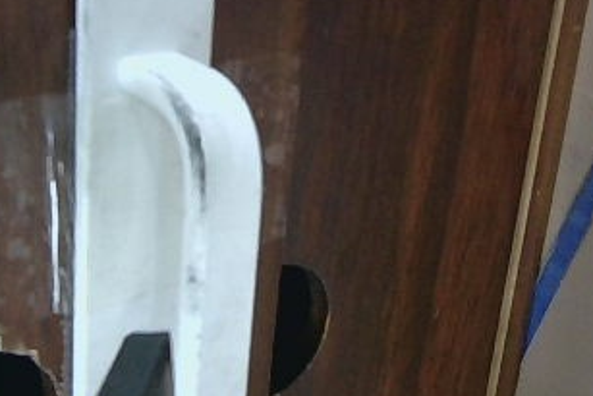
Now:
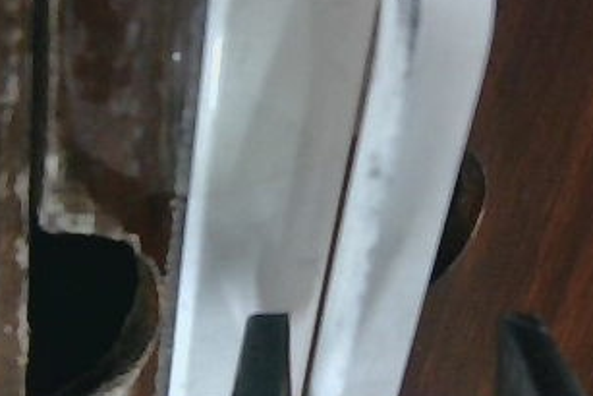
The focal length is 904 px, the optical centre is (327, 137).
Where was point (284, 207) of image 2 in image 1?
[150, 320]
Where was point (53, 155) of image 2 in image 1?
out of view
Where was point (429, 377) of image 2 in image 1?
out of view
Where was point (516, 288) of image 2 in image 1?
[372, 382]
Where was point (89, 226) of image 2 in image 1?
out of view
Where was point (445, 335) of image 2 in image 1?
out of view
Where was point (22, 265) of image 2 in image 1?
out of view
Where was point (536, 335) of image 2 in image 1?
on the gripper
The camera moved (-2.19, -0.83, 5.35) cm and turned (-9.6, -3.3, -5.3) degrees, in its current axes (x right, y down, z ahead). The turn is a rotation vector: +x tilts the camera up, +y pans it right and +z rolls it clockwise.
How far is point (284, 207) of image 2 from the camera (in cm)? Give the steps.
Match in image 1: (150, 320)
Lens distortion: small
Corrected for the turn = (150, 320) rotated by (9.6, 3.3, 5.3) degrees = (197, 151)
Disparity in x = 197 - 284 = -87 px
Pixels from centre = 197 - 327 = -130 px
Depth = (focal length * move right - pixels from centre * move ahead) / disparity = (904 * (-2.19) - (-130) * 5.35) / (-87) = (-1979.76 - (-695.5)) / (-87) = -1284.26 / (-87) = 14.8 cm
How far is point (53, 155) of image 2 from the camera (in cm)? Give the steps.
Match in image 1: out of view, so can't triangulate
Depth ≈ 12.5 cm
